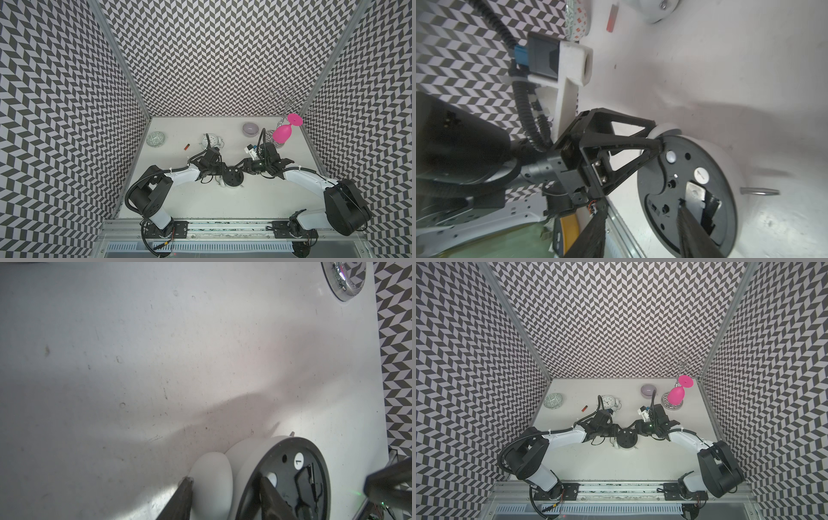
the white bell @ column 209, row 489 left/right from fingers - Left 0.2 cm.
